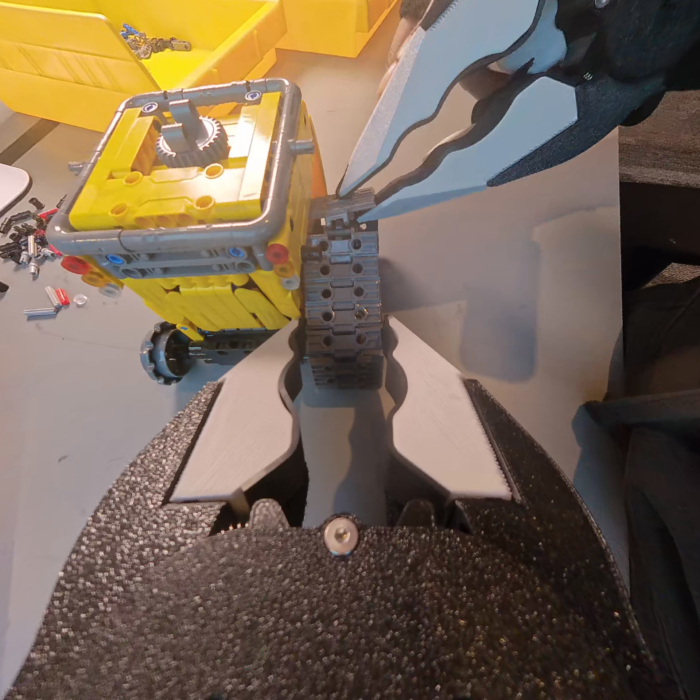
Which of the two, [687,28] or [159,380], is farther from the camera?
[159,380]

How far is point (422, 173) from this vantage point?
0.138 metres

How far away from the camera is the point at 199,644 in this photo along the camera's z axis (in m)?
0.040

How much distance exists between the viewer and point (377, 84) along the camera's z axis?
333 millimetres

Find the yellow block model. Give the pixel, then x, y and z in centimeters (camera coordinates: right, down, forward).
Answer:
(181, 212), at (-5.8, -4.7, 10.1)

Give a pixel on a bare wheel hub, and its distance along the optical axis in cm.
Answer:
(162,356), 16.8 cm

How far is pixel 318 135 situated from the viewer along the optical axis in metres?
0.301

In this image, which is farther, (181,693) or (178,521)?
(178,521)

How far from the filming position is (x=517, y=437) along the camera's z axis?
0.076m

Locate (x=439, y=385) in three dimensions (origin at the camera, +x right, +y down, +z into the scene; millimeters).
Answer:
(28, 11, 93)

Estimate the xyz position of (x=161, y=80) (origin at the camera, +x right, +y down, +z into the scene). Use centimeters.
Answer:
(-22.8, -32.6, 35.6)

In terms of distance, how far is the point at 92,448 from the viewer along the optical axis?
0.603ft

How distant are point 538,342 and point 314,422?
0.156 metres

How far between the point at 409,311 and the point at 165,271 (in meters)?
0.150

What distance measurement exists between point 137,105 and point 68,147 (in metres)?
0.297

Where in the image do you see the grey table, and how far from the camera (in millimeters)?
(76, 397), 199 millimeters

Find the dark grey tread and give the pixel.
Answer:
(343, 299)

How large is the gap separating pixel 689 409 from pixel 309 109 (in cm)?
39.7

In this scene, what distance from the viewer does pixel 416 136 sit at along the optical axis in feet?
0.951

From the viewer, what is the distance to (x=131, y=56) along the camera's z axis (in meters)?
0.220

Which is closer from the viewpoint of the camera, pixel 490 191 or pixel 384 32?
pixel 490 191
